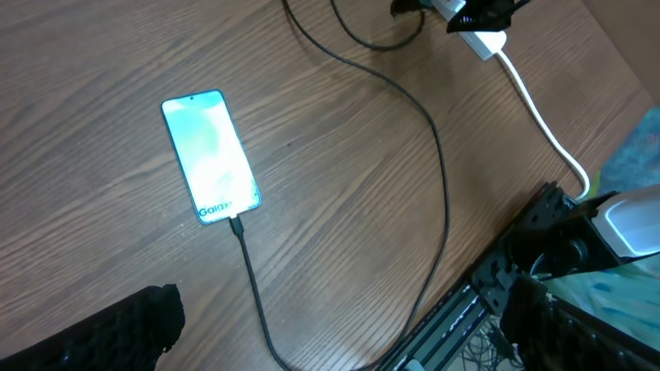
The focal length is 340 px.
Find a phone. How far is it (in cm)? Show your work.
Pixel: (209, 155)
Edges: (191, 95), (233, 218)
Size in pixels = √((233 − 191)² + (218 − 95)²) = 130 px
Real size ≈ 16.0 cm
Distance = focal length × real size ÷ size in pixels = 340 × 16.0 ÷ 130 = 41.8 cm
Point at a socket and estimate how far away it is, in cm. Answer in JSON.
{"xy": [483, 43], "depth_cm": 56.5}
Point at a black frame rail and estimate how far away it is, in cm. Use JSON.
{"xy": [485, 299], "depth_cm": 45.7}
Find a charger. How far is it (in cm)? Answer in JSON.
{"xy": [256, 299], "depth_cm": 38.9}
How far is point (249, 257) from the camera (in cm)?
39.6
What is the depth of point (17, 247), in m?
0.333
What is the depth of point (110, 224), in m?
0.362
